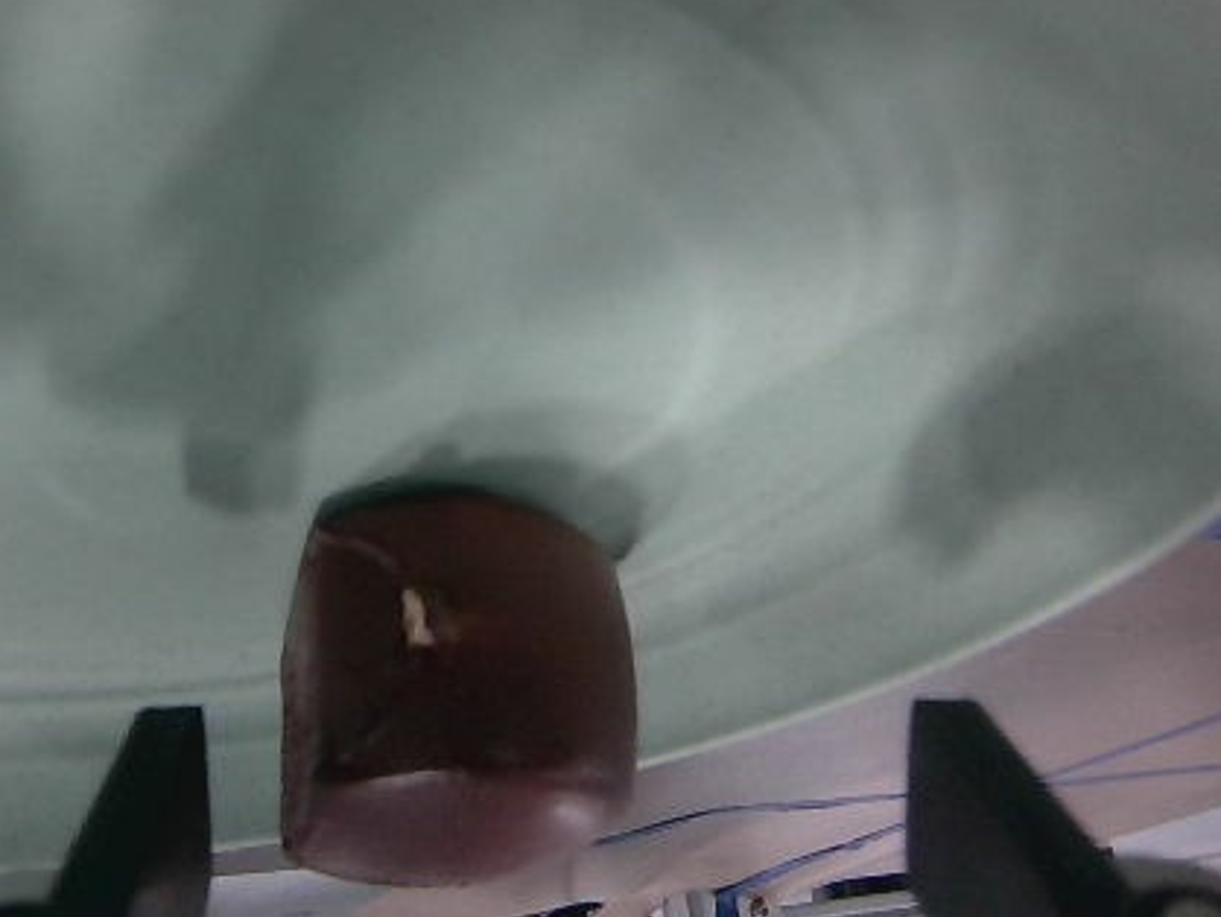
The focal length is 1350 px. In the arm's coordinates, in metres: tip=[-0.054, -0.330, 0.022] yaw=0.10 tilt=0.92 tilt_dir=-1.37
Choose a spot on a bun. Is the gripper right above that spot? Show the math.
Bun: pixel (454, 690)
Where the gripper would land: (550, 752)
Gap right in the picture ≈ -0.011 m
Gap up in the picture ≈ 0.026 m
Picture right, in the arm's axes = (cos(yaw), sin(yaw)) = (cos(0.10), sin(0.10)) = (0.995, 0.100)
Picture up, in the arm's axes = (-sin(yaw), cos(yaw)) = (-0.100, 0.995)
Move = gap right · picture right + gap up · picture up = -0.011 · (0.995, 0.100) + 0.026 · (-0.100, 0.995) = (-0.014, 0.025) m
Goal = tip + move = (-0.054, -0.330) + (-0.014, 0.025) = (-0.068, -0.305) m
Length of the move = √((-0.014)² + 0.025²) = 0.029 m
Lined up (within 0.02 m)? 0.029 ≥ 0.02, so no
